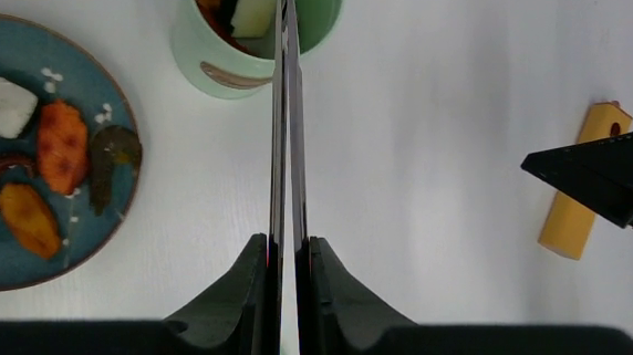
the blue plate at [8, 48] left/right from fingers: left by 0.229 m
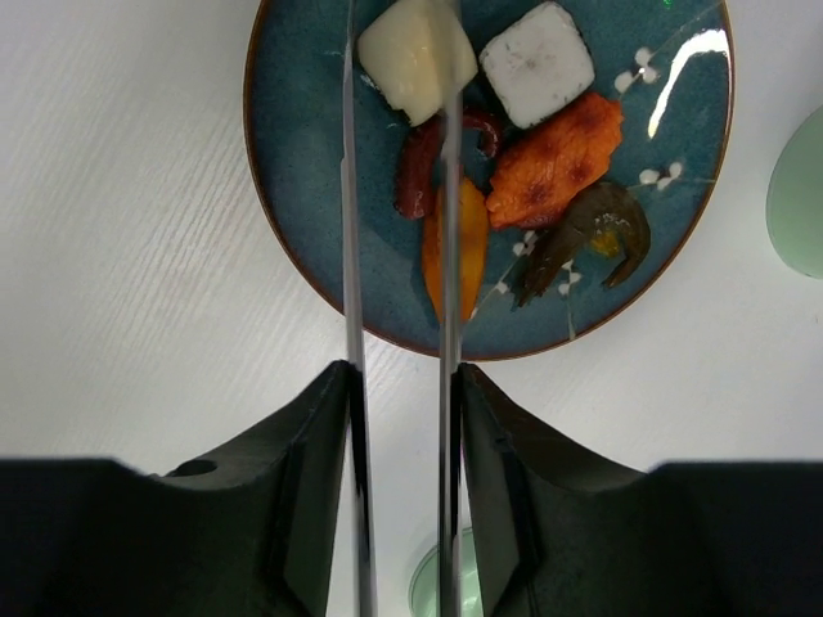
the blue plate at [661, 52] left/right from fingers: right by 0.113 m
